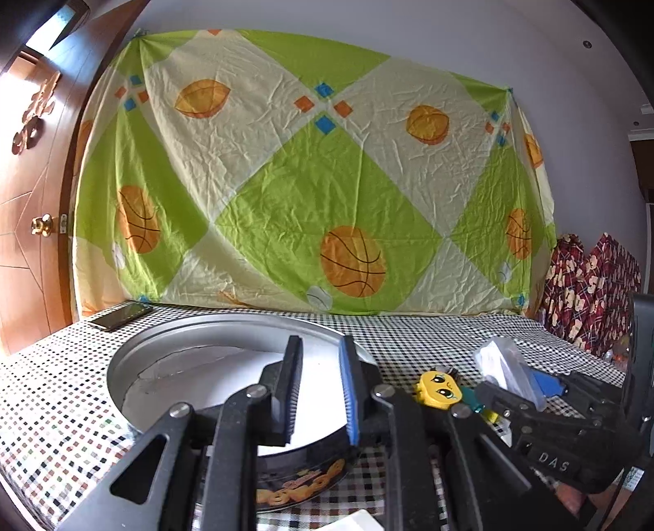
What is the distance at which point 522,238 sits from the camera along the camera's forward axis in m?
0.60

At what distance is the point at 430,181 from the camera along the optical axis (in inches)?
21.75

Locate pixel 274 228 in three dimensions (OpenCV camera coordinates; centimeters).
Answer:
(-10.8, -7.7, 51.3)

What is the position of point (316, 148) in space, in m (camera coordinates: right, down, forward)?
(-0.021, -0.253, 0.502)

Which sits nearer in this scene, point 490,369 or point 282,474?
point 282,474

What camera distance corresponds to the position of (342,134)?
0.51 metres

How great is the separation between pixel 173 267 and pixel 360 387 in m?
0.55

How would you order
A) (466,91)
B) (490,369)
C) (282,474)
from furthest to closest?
(466,91) > (490,369) > (282,474)

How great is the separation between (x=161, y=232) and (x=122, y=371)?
39.2cm

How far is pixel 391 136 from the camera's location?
0.53 metres

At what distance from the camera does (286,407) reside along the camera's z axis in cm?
7.5

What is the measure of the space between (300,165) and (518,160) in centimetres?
69.9

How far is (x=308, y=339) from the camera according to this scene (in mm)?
331

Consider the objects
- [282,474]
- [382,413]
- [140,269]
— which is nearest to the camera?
[382,413]

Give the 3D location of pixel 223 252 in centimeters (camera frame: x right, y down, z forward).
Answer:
(-22.7, -3.0, 52.2)

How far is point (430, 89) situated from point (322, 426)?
77.4 cm

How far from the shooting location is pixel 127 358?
0.19 m

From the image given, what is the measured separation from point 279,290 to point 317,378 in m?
0.30

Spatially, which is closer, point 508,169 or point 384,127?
point 384,127

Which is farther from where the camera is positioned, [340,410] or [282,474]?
[340,410]

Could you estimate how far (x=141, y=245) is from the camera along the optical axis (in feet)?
1.50

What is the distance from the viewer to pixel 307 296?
0.57 meters

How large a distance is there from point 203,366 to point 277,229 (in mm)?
317
